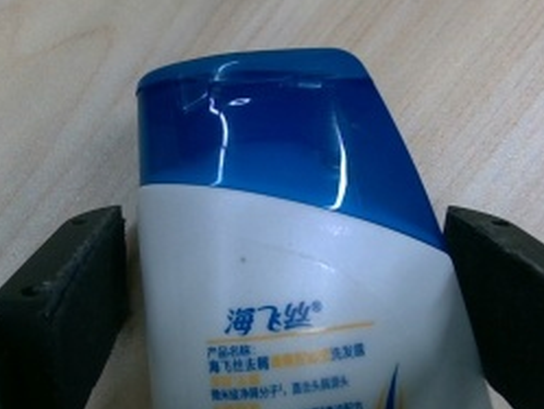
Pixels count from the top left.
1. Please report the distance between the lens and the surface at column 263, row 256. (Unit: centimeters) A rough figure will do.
7 cm
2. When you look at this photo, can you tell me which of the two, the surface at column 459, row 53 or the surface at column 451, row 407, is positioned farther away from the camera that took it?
the surface at column 459, row 53
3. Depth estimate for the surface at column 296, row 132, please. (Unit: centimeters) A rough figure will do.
8 cm
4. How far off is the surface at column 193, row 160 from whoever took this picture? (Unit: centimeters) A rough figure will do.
8 cm
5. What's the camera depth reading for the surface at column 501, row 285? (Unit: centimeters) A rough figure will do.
8 cm
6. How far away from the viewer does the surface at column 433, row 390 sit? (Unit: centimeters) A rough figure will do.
7 cm
